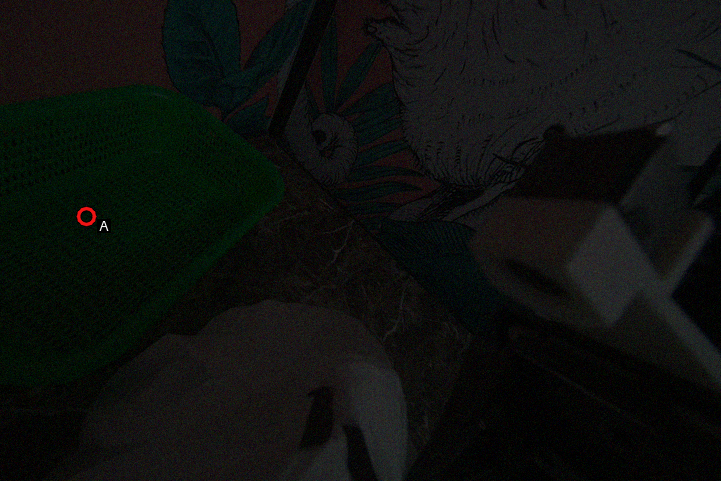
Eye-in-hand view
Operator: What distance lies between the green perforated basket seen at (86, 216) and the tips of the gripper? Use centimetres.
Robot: 41.7
